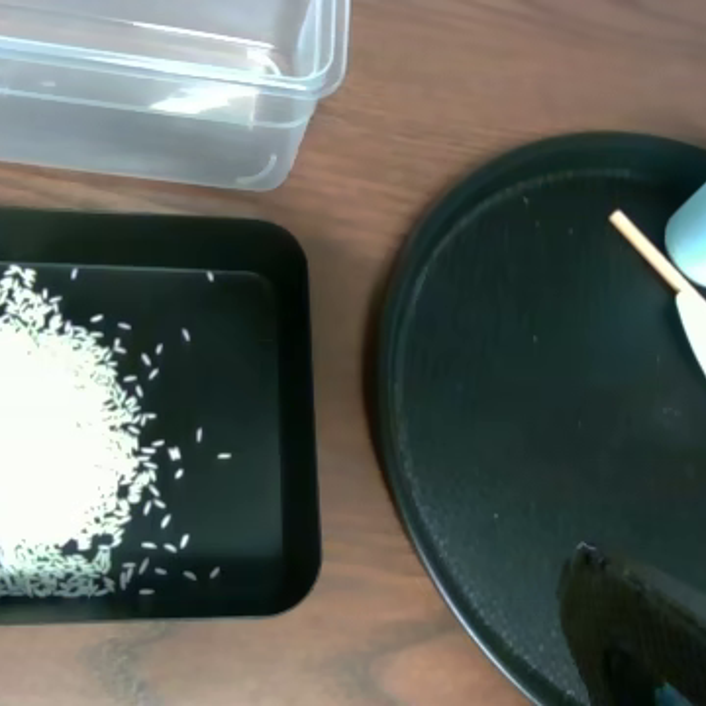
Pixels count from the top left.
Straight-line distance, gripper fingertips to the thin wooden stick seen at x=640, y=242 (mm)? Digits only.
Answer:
388
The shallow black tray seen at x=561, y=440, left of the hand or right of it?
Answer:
right
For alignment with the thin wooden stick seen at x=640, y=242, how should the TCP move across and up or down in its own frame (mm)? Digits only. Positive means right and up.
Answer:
231, -37
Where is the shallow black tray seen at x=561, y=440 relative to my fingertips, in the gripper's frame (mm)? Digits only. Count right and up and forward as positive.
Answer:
161, -121, 218
